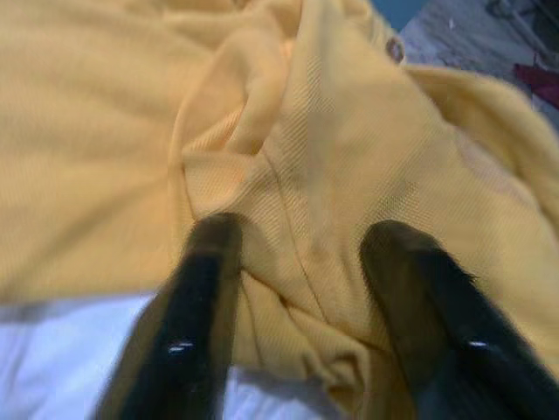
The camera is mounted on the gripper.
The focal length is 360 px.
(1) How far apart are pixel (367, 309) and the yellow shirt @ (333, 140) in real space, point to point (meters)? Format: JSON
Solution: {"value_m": 0.05}
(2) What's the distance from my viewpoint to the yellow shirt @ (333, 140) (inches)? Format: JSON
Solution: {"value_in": 5}
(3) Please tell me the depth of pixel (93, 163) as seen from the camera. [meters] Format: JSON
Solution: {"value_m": 0.11}
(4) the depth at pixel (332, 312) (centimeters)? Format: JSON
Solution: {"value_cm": 10}
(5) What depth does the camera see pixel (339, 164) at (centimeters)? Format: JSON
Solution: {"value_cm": 12}
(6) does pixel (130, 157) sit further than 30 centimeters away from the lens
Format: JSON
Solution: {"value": false}
